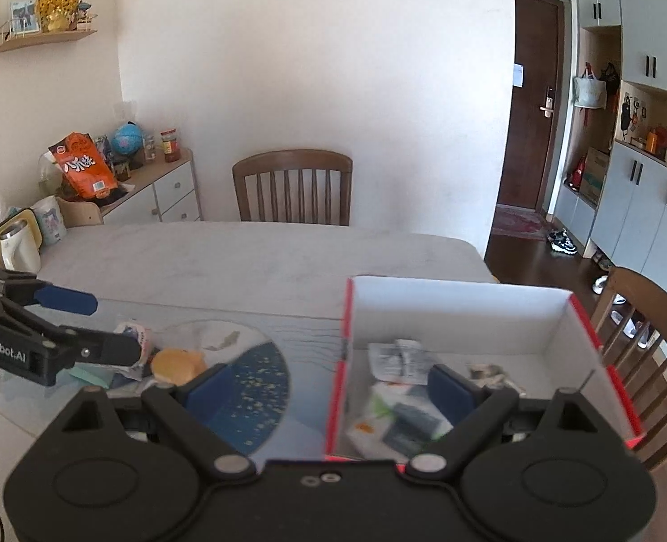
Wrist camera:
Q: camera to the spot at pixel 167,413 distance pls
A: around 0.069 metres
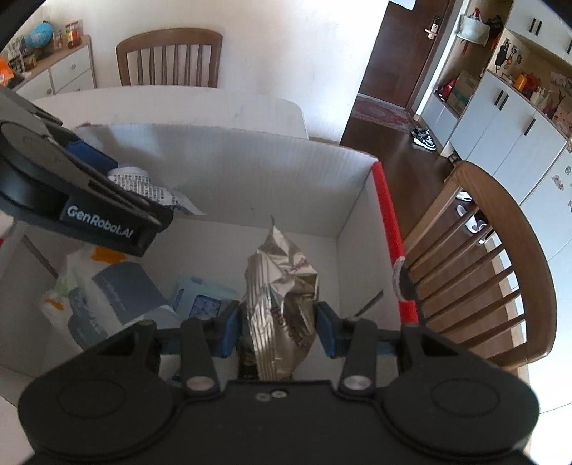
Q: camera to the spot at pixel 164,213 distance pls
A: around 0.164 metres
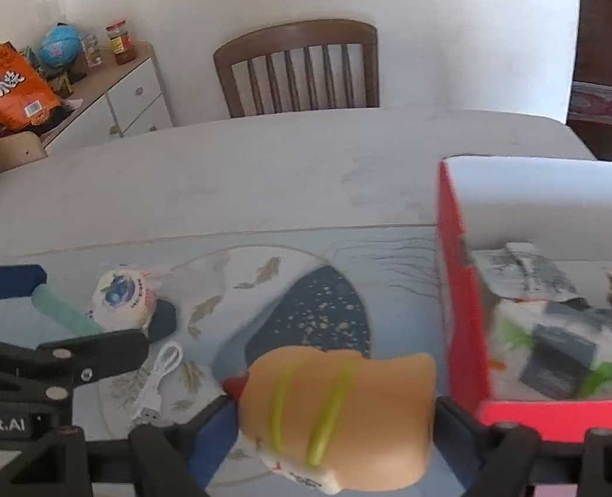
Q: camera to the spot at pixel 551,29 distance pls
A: around 1.025 metres
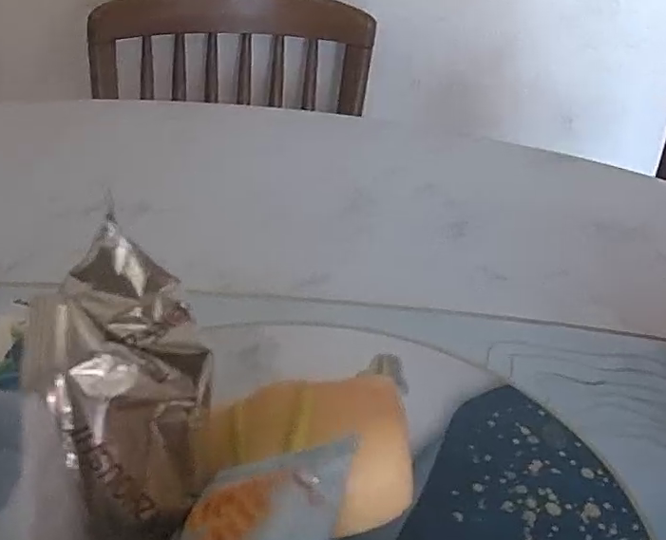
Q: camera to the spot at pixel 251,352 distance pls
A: around 0.298 metres
